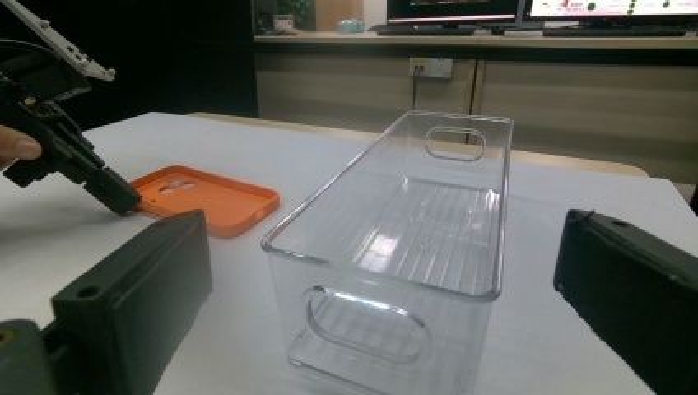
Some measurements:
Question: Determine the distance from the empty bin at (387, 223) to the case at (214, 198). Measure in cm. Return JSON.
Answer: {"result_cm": 17.5}

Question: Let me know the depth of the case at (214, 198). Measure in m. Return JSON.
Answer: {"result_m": 0.358}

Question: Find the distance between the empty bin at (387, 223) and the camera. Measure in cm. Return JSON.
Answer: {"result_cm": 31.1}

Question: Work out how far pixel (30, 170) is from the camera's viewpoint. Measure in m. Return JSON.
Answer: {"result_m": 0.282}

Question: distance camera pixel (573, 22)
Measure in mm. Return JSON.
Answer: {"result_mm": 1480}

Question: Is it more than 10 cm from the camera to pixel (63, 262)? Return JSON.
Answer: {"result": true}

